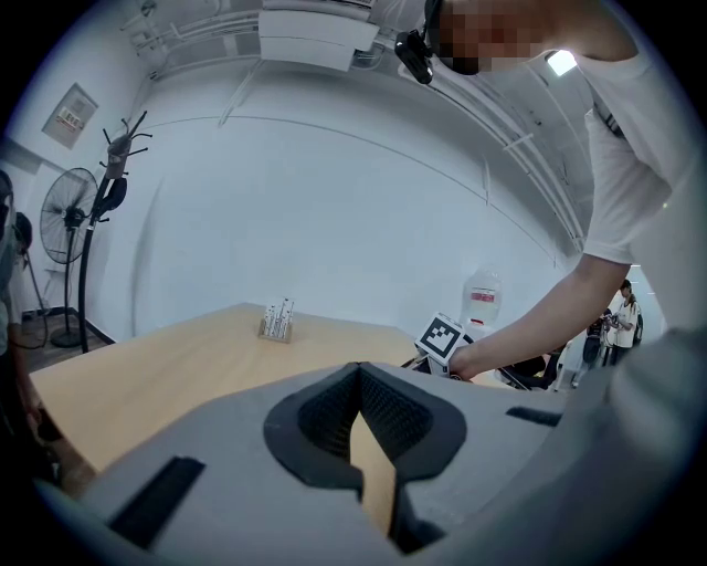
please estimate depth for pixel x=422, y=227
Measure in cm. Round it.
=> 123
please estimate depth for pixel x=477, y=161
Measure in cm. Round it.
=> 146
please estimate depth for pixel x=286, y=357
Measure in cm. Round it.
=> 40
